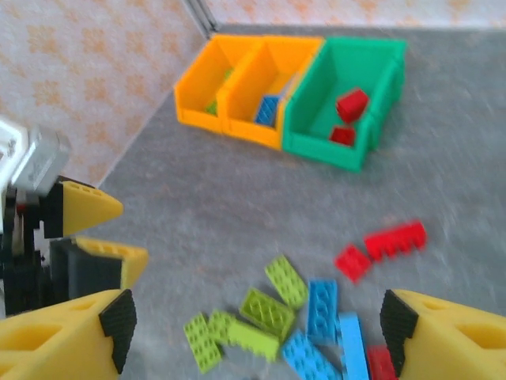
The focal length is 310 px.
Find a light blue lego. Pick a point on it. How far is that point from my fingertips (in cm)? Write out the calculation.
Where the fingertips would meet: pixel (257, 303), depth ≈ 9.3 cm
Light blue lego: pixel (322, 309), depth ≈ 34.5 cm
Ahead = object depth - fingertip depth = 34.5 - 9.3 = 25.2 cm
Right of the fingertips ≈ 7.4 cm
Down from the fingertips ≈ 10.1 cm
Straight-line distance = √(ahead² + right² + down²) = √(25.2² + 7.4² + 10.1²) = 28.1 cm
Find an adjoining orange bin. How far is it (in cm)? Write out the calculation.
Location: (280, 62)
Edges: (244, 138), (285, 36)
Span in pixels = √((285 - 244)² + (138 - 36)²) = 110 px
Real span ≈ 18.3 cm
Depth = focal length · real span / span in pixels = 310 · 18.3 / 110 = 51.6 cm
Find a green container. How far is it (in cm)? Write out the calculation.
Location: (349, 63)
Edges: (315, 159), (372, 39)
Span in pixels = √((372 - 315)² + (159 - 39)²) = 133 px
Real span ≈ 18.7 cm
Depth = focal length · real span / span in pixels = 310 · 18.7 / 133 = 43.6 cm
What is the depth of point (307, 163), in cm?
47.0
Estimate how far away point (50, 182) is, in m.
0.232
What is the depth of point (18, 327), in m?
0.069
